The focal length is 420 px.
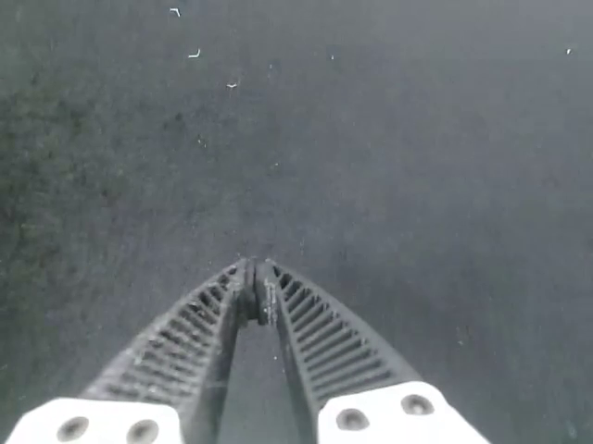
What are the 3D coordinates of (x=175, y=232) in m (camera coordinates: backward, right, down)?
(-0.195, -0.054, 0.008)

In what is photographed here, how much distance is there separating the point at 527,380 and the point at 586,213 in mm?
101

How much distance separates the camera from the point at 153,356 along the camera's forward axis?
0.092m

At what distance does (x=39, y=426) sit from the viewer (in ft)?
0.236

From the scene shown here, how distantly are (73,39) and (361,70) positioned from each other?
0.166 metres

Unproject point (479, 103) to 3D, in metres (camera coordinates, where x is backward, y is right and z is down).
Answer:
(-0.251, 0.112, -0.067)

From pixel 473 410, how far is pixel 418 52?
0.663 ft

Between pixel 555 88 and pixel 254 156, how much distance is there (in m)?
0.196

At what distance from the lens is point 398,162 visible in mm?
226

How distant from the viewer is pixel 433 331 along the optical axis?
0.621 ft

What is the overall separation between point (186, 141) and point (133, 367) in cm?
14.7

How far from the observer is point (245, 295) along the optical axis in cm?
12.1

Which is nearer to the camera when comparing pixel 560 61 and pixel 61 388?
pixel 61 388

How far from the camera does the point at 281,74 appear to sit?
243mm

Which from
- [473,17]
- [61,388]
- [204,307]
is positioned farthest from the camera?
[473,17]

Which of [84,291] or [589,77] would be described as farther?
[589,77]

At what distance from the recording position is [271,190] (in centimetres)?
21.0

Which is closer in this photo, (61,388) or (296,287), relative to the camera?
(296,287)

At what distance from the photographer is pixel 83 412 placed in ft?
0.247

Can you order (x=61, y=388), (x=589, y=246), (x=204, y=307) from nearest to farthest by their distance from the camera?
(x=204, y=307), (x=61, y=388), (x=589, y=246)

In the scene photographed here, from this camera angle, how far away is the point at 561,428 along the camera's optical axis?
17.8 centimetres

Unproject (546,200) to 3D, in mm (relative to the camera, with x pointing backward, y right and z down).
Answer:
(-227, 137, -8)
